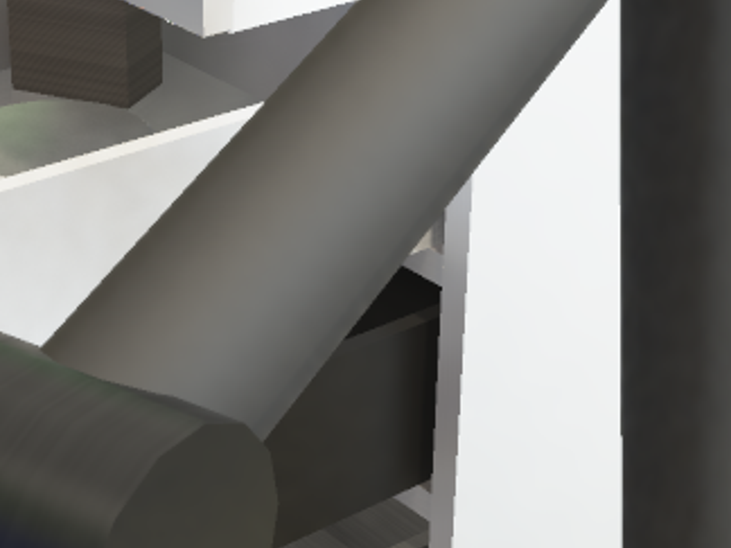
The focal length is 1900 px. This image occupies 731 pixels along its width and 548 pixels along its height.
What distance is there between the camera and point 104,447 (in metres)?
0.319

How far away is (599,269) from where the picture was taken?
2.527 feet

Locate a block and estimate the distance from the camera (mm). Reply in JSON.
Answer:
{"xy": [80, 41], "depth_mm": 833}

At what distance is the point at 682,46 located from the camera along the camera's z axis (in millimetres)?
548

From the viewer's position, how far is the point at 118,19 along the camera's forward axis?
821 millimetres

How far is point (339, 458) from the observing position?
2.439ft

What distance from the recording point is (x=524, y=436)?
2.556ft

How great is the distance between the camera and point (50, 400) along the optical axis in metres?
0.330

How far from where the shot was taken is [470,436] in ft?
2.479
